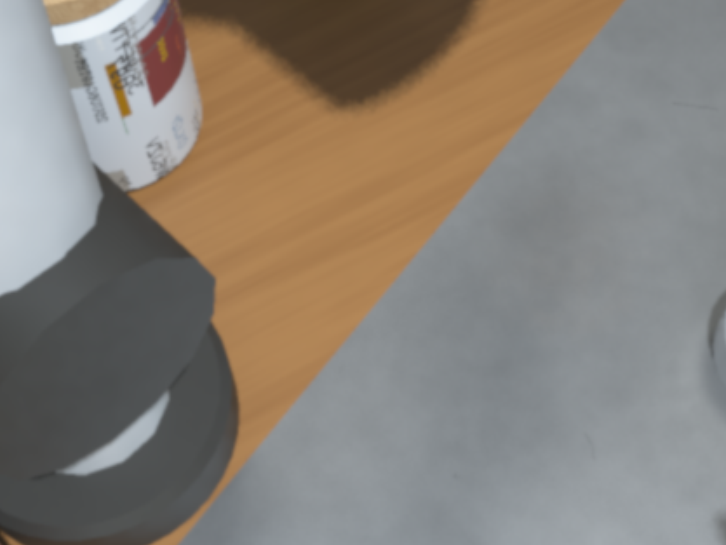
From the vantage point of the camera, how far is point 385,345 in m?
0.49

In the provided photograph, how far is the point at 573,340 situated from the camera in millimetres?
486

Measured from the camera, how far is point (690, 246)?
507mm

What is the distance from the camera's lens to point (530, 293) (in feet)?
1.63

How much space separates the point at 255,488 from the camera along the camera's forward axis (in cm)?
45.8

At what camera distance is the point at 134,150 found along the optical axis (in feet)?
1.63
